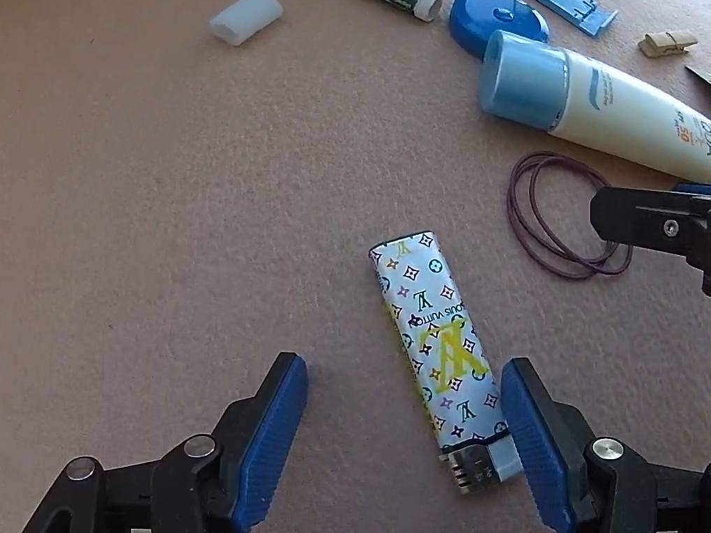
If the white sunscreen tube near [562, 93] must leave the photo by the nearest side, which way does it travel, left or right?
right
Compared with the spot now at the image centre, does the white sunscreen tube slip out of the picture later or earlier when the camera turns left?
earlier
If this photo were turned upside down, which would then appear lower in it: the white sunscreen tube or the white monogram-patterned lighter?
the white sunscreen tube
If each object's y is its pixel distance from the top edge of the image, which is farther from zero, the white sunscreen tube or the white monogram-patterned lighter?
the white monogram-patterned lighter
